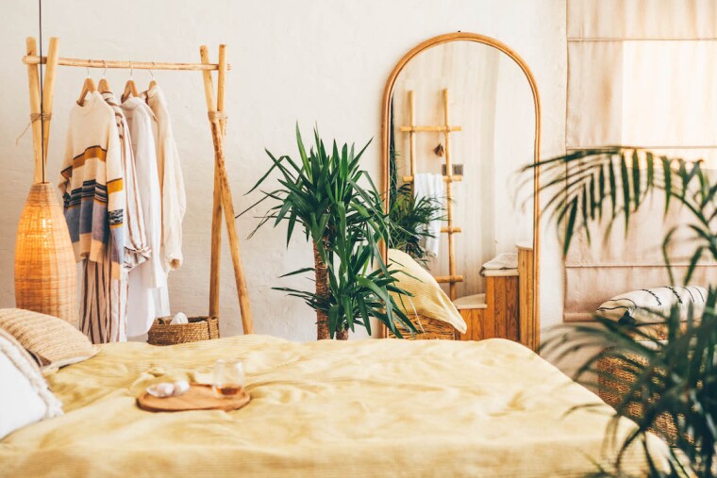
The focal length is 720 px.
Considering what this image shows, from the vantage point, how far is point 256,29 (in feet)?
12.9

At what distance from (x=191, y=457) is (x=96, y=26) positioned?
296 cm

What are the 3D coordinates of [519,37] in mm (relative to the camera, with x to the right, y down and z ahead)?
(911, -1143, 4061)

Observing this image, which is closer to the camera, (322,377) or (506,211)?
(322,377)

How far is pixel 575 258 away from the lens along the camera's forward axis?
4.12 m

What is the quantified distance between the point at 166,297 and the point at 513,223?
194cm

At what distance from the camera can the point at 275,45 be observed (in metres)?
3.96

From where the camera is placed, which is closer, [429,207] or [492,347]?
[492,347]

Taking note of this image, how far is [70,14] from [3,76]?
0.48 m

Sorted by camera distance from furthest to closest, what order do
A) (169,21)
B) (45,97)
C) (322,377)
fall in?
(169,21)
(45,97)
(322,377)

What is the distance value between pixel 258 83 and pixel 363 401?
2426mm

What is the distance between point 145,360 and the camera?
254cm

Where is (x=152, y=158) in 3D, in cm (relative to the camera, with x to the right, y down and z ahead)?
(-94, -37, 330)

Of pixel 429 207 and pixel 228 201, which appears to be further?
pixel 429 207

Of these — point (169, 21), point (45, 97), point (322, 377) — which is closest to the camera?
point (322, 377)

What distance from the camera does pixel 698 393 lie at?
109 centimetres

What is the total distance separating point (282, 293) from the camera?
404 centimetres

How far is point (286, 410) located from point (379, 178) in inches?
90.2

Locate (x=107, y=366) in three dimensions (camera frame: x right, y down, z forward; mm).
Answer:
(-851, 431, 2446)

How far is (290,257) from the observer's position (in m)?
4.03

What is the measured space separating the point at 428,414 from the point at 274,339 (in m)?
1.17

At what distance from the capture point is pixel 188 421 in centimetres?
187

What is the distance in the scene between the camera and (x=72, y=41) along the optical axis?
3.84m
